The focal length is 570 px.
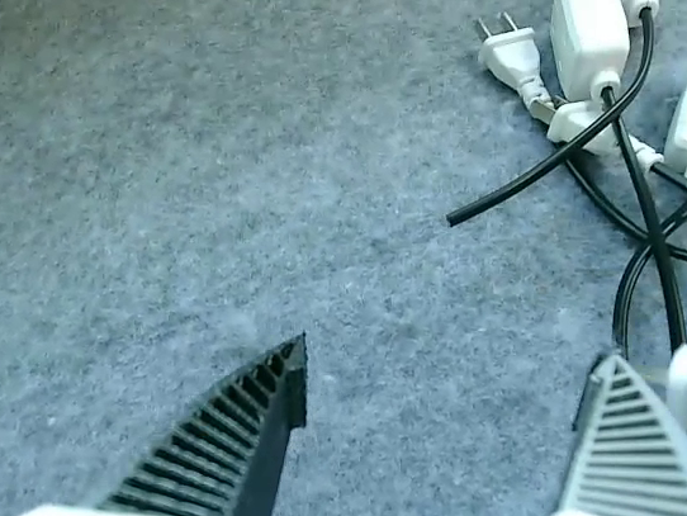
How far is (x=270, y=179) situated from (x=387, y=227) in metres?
0.059

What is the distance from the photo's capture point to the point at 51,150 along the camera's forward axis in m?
0.286

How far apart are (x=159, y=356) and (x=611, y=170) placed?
0.637 feet

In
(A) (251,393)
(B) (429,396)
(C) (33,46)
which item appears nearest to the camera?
(A) (251,393)

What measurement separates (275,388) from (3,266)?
20.0 centimetres

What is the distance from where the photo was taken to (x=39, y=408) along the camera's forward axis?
22.1 cm

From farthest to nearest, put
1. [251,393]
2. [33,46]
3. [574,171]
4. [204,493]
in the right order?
[33,46], [574,171], [251,393], [204,493]

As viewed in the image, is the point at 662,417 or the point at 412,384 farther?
the point at 412,384

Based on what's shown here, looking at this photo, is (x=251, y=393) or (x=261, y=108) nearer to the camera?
(x=251, y=393)

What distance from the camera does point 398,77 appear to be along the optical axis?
275mm

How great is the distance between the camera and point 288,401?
0.120m

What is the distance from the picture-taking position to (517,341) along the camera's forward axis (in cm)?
20.7

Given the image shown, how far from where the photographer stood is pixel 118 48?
31.4 centimetres

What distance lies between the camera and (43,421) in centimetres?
21.8

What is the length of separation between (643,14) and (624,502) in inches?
9.11

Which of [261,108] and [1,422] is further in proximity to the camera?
[261,108]

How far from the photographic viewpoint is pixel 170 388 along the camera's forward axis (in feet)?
0.712

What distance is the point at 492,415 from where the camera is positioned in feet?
0.644

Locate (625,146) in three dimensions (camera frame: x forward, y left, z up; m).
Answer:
(0.215, -0.104, 0.041)

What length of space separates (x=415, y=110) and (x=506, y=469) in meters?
0.158

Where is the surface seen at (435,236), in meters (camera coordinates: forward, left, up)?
(0.232, -0.037, 0.009)

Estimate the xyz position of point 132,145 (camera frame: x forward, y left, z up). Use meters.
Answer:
(0.280, 0.103, 0.055)

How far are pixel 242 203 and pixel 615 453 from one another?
0.193 m
